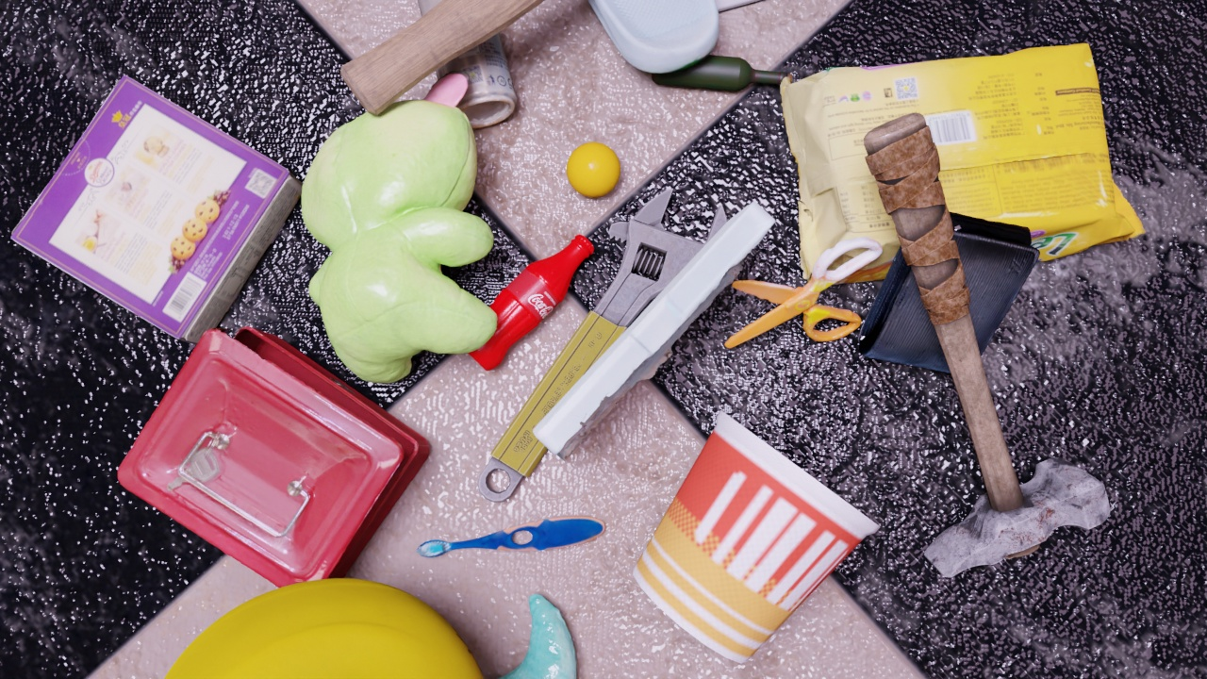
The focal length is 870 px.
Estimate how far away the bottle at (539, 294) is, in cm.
62.6
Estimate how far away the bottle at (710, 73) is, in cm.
65.6
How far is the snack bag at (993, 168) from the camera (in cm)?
62.7
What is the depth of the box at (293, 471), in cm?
58.9
